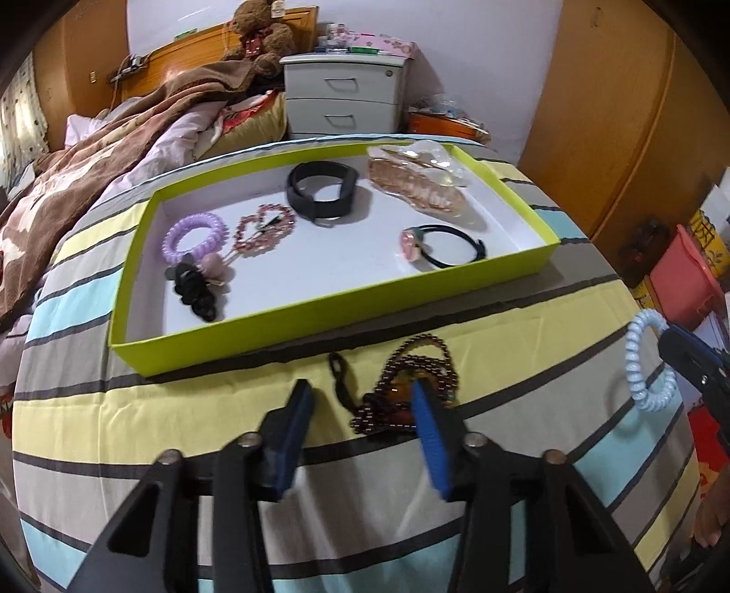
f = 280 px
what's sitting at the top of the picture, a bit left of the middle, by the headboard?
a brown teddy bear
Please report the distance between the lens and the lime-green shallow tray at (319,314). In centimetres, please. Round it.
12cm.
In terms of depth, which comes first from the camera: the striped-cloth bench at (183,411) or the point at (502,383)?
The striped-cloth bench at (183,411).
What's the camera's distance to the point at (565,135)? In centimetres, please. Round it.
62cm.
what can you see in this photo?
there's a shallow box of hair ties and bands, a beaded hair tie, a coil hair tie held by a gripper, a bed, a teddy bear and some drawers.
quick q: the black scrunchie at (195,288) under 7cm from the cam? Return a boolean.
False
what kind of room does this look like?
a bedroom
